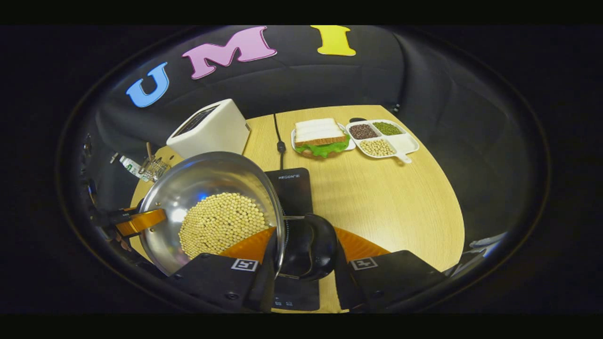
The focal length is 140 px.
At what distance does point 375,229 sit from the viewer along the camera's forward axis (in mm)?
182

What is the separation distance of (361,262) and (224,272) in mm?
77

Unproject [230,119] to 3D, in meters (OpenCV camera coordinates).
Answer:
(-0.164, -0.160, 0.265)

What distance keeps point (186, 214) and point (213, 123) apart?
20.4cm

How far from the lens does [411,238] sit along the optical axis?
0.515ft

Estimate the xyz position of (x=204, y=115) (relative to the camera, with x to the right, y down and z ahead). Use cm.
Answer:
(-23.8, -18.1, 24.1)

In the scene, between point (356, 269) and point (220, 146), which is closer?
point (356, 269)

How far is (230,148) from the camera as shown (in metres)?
0.276

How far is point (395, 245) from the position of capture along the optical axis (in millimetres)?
160

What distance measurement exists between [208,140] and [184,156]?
9.5 cm

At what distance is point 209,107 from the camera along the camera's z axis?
0.258 meters

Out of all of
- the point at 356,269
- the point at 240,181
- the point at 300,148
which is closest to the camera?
the point at 356,269

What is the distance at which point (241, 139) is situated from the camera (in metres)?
0.320

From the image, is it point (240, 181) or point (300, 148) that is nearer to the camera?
point (240, 181)

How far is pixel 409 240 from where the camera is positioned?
156mm

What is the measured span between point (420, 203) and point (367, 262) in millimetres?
222

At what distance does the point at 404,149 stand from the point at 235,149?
15.68 inches

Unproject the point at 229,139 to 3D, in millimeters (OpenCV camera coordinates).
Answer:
(-160, -104, 270)

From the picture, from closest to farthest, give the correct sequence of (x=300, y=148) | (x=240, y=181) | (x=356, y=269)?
(x=356, y=269)
(x=240, y=181)
(x=300, y=148)

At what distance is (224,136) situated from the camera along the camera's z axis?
0.835 feet

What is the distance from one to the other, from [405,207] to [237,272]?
253 mm

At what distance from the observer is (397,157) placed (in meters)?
0.248
